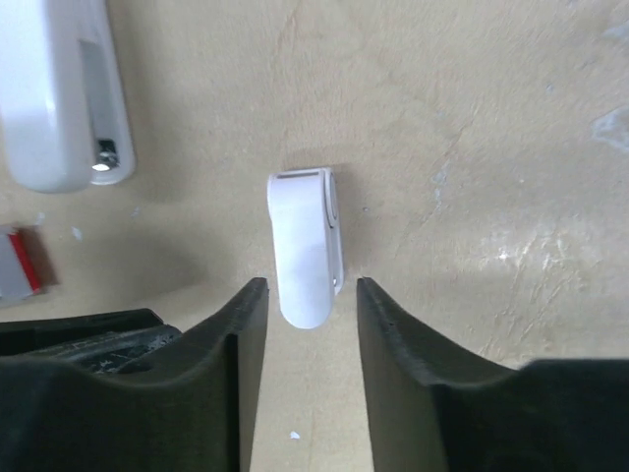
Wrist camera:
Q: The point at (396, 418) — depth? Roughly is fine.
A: approx. 75mm
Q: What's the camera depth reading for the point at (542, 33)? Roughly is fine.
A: approx. 173mm
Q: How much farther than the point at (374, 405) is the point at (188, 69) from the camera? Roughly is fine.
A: approx. 95mm
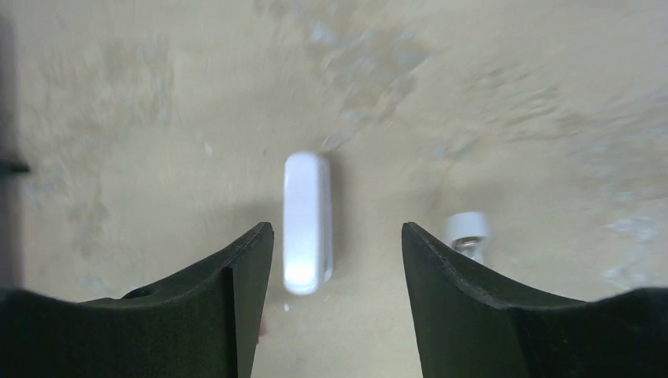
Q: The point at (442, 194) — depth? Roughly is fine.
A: approx. 273mm
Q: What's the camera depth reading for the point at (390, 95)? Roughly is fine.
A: approx. 277mm
